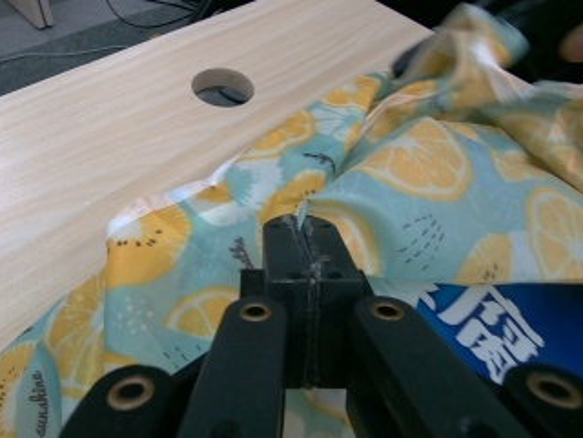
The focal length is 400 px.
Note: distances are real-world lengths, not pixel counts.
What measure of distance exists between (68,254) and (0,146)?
97 mm

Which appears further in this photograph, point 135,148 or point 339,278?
point 135,148

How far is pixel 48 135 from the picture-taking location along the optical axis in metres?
0.252

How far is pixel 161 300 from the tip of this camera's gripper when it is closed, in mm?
50

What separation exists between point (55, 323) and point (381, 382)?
15.3cm

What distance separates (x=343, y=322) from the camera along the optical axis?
82 mm

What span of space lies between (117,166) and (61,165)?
0.035 metres

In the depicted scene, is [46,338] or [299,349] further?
[46,338]

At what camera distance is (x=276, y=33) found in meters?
0.380

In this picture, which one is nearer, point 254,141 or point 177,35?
point 254,141

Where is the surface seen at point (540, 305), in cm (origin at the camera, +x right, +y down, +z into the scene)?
(10.2, 3.6, 17.0)

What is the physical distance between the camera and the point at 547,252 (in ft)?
0.512

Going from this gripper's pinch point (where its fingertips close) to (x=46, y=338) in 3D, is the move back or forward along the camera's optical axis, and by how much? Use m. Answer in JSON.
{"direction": "forward", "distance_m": 0.043}

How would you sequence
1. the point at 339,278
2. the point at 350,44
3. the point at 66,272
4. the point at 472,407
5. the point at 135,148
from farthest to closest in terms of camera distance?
the point at 350,44 → the point at 135,148 → the point at 66,272 → the point at 339,278 → the point at 472,407

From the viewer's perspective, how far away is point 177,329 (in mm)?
121

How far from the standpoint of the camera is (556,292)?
0.174 metres

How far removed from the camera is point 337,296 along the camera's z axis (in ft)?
0.265

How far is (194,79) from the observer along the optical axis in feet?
1.041

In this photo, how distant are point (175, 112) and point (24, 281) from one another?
0.511ft

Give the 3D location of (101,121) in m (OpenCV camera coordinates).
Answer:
(-0.134, -0.069, 0.269)

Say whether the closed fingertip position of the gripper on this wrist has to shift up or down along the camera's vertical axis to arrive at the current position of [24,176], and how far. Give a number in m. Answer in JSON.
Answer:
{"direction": "up", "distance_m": 0.034}

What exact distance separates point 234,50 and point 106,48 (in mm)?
1271

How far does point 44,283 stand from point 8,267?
0.022m

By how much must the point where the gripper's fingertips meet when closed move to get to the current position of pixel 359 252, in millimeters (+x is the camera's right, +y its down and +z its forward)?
(22, 4, 26)

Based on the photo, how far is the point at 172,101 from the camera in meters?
0.295

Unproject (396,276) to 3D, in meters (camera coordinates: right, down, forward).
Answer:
(0.037, 0.021, 0.145)

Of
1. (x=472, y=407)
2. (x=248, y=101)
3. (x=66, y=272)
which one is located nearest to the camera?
(x=472, y=407)
